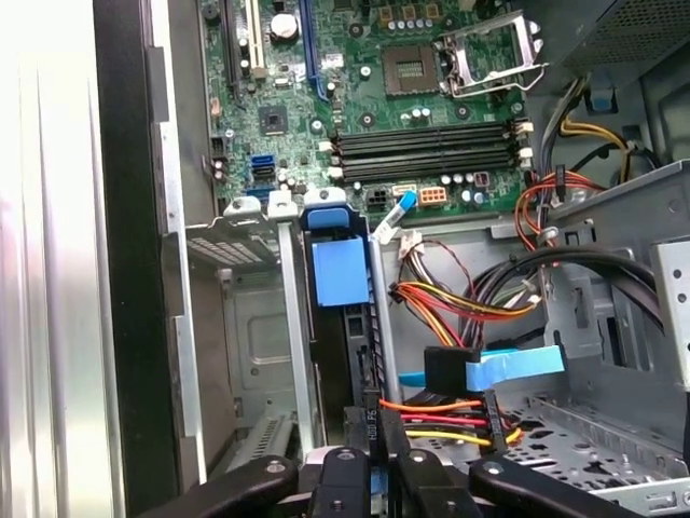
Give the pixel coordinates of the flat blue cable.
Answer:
(511, 367)

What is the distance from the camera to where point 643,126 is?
0.350 metres

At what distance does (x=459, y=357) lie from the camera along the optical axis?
0.395ft

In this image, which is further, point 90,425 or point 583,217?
point 90,425

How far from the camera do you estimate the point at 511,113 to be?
33.6cm

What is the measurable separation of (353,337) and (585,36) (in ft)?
0.826

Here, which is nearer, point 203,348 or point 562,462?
point 562,462

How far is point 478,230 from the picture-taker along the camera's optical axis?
336 mm

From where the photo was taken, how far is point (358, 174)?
319mm

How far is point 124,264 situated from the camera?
0.512 feet

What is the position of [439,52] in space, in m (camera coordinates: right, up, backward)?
(0.075, 0.169, -0.338)

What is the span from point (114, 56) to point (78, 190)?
8.24 inches

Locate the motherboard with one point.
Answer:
(410, 109)

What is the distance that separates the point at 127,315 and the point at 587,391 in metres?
0.299

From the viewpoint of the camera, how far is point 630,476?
19.2 centimetres

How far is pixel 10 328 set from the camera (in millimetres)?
320

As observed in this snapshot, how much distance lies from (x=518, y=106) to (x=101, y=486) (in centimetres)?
43.0

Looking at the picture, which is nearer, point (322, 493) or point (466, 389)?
point (322, 493)

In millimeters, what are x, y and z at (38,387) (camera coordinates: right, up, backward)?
(-231, -93, -317)
